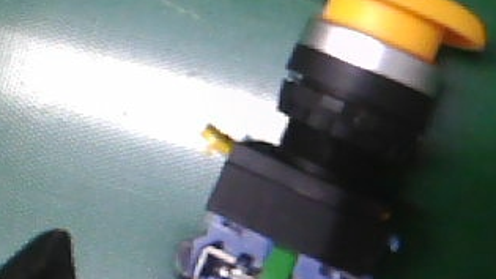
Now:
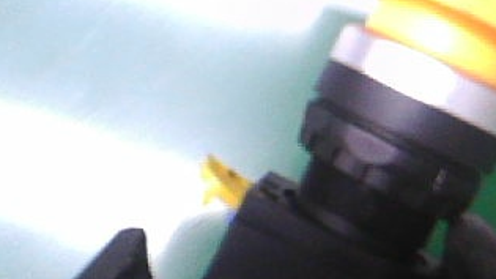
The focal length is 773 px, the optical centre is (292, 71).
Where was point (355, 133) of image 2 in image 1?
moved
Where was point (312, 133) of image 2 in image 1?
moved
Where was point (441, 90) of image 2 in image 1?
moved
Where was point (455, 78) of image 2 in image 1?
moved
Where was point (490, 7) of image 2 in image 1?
moved
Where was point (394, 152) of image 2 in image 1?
moved
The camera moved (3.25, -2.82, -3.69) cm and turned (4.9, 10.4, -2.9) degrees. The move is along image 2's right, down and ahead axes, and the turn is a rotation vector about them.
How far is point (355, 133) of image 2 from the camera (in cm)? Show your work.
In image 1: it moved, so can't triangulate
Depth by eye ~ 10.6 cm
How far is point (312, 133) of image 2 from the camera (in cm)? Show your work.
In image 1: it moved, so can't triangulate
Depth by eye ~ 11.1 cm
